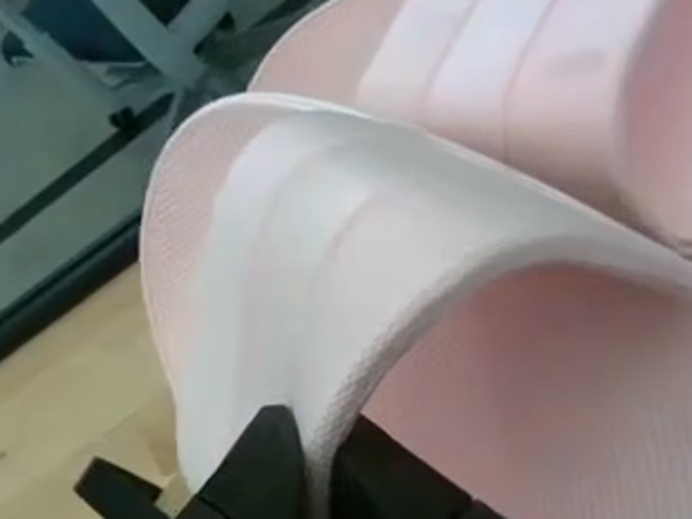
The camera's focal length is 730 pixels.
[request] depth from camera for the surface at (375, 482)
(A) 132mm
(B) 45mm
(C) 77mm
(D) 26mm
[reply] C
[request] how far away is the surface at (16, 90) from the camera in this shot
(A) 2165mm
(B) 1453mm
(C) 3226mm
[reply] A
[request] Estimate how far from the lens the surface at (424, 381) is.
(A) 254mm
(B) 155mm
[reply] B
[request] What distance separates the surface at (552, 385) from the camera?
(A) 152mm
(B) 295mm
[reply] A
[request] Tell me the distance from the viewpoint to the surface at (19, 336).
(A) 448mm
(B) 178mm
(C) 282mm
[reply] A
